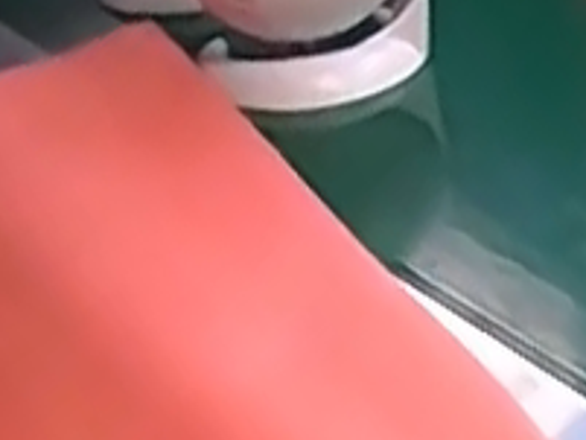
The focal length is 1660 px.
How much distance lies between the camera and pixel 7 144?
2.434 ft

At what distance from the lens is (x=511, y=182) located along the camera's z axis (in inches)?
50.82

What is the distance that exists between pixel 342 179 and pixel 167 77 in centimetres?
12.4

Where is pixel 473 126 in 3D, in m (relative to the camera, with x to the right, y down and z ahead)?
(0.139, -0.072, 1.273)

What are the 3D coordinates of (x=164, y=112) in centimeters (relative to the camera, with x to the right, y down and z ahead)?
(-5.4, -4.6, 70.5)

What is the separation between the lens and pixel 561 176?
1.27 m

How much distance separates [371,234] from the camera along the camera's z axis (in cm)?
83.3

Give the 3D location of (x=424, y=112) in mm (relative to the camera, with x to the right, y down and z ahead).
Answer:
(63, -51, 791)

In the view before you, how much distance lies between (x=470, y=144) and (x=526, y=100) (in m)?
0.06

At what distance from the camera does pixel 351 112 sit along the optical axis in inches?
30.87

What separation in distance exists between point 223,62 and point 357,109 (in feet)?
0.30

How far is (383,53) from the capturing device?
79.3cm

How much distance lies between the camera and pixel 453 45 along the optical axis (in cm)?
122.8

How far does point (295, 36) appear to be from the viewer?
30.56 inches

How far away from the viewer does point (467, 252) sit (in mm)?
853
